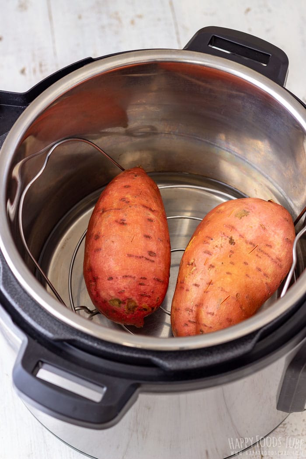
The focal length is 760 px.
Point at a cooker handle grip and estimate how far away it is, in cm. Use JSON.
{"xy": [74, 390], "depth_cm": 55.1}
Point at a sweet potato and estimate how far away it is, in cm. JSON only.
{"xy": [128, 249], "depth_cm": 63.3}
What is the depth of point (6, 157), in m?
0.619
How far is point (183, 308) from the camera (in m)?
0.624
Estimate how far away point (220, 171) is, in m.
0.787
